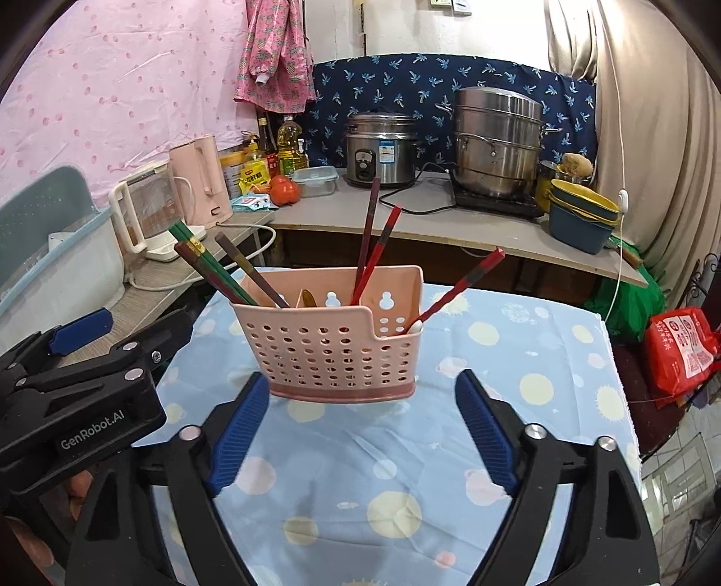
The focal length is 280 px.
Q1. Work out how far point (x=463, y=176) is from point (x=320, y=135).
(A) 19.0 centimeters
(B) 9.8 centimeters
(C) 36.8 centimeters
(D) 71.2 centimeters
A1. (D) 71.2 centimeters

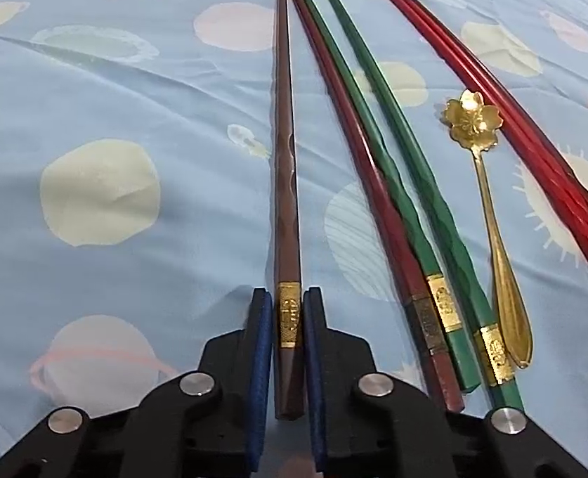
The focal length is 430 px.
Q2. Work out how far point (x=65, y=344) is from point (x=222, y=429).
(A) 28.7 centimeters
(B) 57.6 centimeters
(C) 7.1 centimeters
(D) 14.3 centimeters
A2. (C) 7.1 centimeters

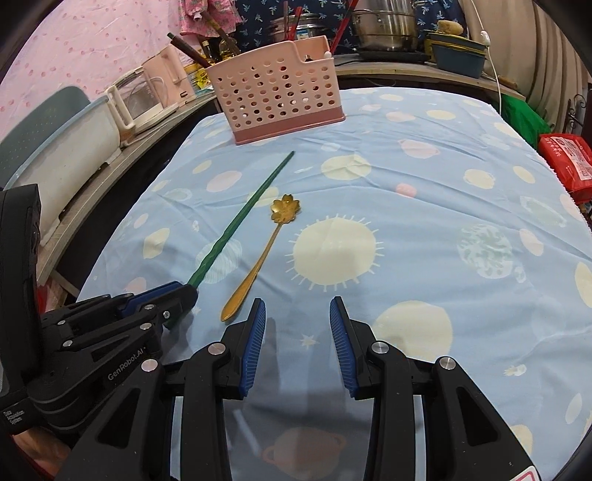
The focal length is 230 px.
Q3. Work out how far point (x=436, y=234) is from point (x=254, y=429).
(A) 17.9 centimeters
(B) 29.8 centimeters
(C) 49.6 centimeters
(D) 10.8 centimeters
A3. (A) 17.9 centimeters

